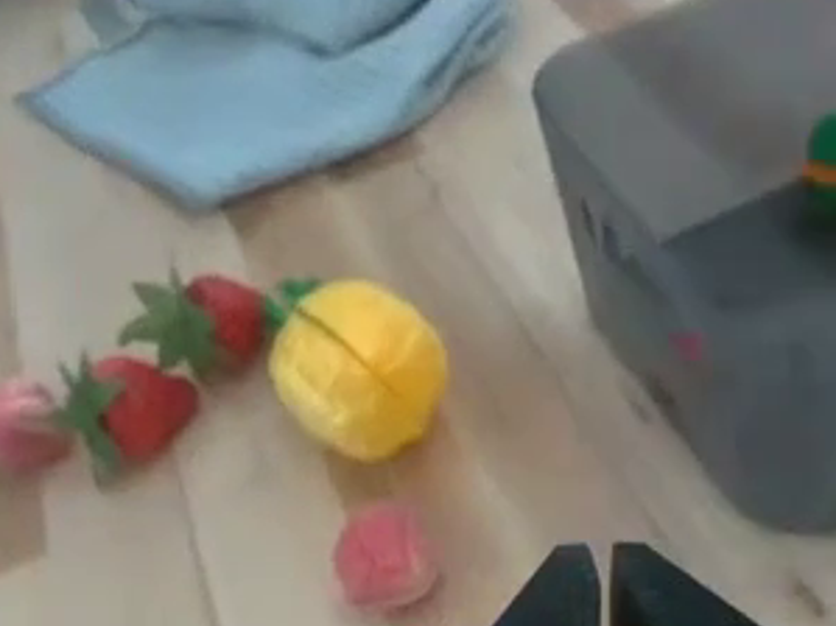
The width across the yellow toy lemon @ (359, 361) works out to 51 millimetres.
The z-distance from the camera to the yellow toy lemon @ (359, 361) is 251 millimetres.
